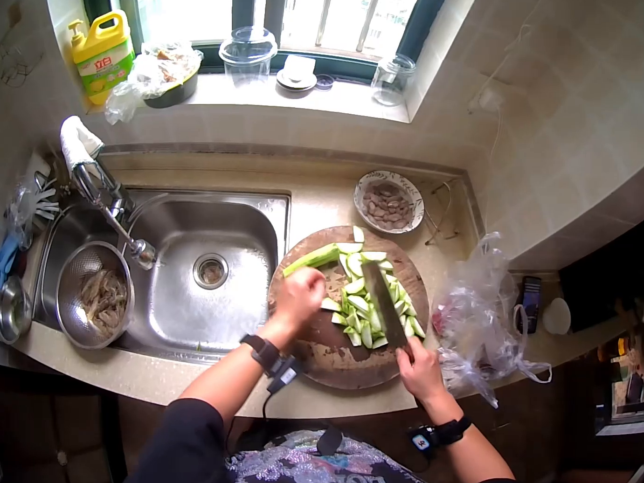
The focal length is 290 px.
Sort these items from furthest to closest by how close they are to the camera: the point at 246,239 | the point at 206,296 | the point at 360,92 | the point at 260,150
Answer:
the point at 246,239 > the point at 206,296 > the point at 260,150 > the point at 360,92

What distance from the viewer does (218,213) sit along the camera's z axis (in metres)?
0.869

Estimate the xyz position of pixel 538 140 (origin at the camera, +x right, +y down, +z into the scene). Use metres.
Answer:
(0.447, -0.211, 0.444)

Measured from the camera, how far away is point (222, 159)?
68.0 centimetres

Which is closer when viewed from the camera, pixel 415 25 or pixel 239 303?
pixel 415 25

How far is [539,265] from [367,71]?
26.90 inches

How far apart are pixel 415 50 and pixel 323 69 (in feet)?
0.714

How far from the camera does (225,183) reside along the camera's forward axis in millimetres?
708

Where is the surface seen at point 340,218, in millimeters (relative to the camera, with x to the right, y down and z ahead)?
(43, -55, 678)

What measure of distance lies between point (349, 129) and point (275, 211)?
0.888 feet

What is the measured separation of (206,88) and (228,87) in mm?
54

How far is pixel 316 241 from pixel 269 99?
0.326 metres

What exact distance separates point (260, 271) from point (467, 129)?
2.196 feet

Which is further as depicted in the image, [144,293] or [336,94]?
[144,293]

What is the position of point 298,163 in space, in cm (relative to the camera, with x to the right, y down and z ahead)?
(-5.9, -19.3, 69.4)

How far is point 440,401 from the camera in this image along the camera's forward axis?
0.366 metres

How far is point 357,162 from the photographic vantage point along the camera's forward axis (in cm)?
70.1

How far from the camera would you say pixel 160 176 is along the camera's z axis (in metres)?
0.694

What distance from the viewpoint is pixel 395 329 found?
0.456 meters

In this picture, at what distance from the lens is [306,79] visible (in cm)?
57.0

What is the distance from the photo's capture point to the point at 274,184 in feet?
2.324

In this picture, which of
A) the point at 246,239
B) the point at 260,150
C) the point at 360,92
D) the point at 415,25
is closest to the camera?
the point at 415,25

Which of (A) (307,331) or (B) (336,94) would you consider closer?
(A) (307,331)
